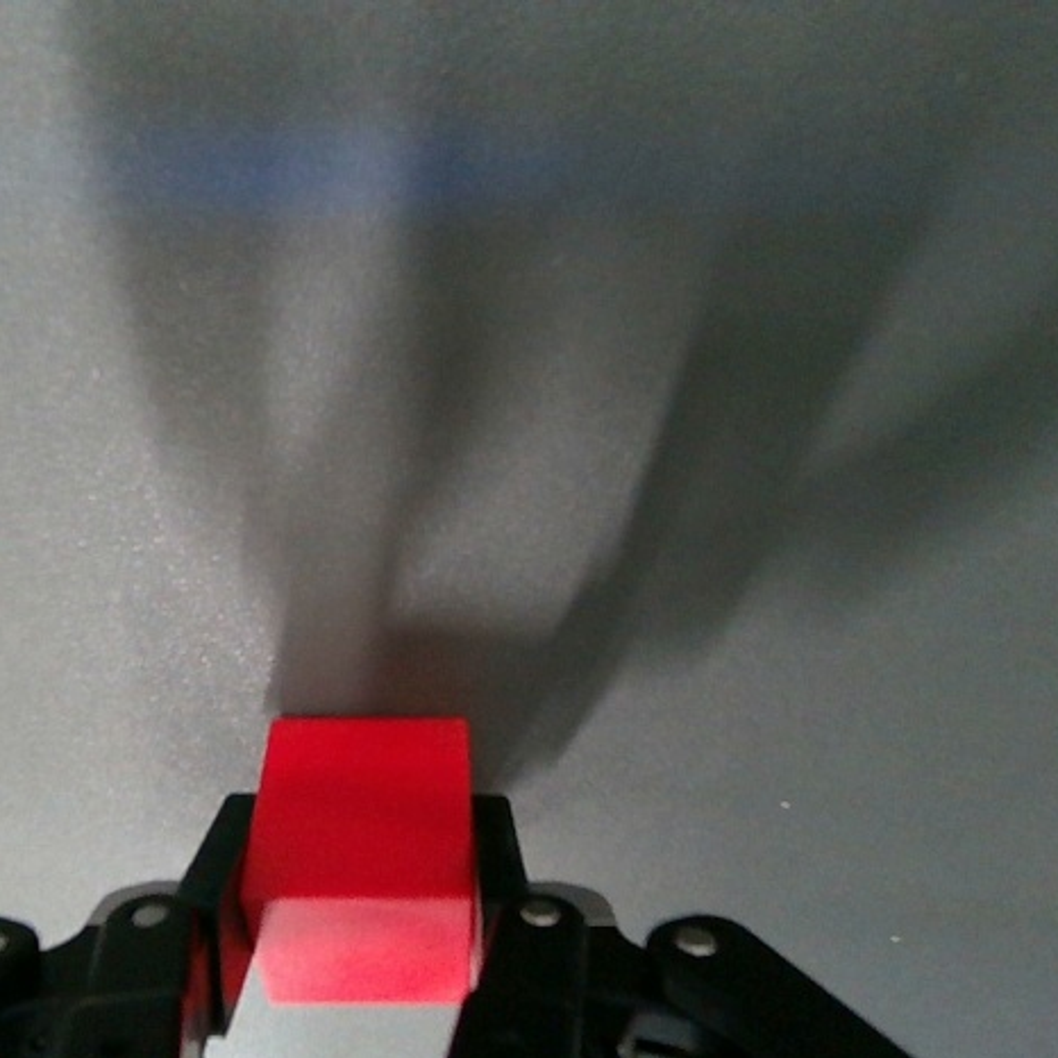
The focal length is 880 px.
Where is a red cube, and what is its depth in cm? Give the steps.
Pixel: (362, 859)
Opposite edges: (350, 718), (350, 1004)
Size in the image = 1004 - 718 = 286 px
Physical size ≈ 4.8 cm
Distance from the camera = focal length · physical size / size in the image = 880 · 4.8 / 286 = 14.8 cm
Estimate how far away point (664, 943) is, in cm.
10.9
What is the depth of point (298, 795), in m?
0.14
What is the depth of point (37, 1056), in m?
0.10
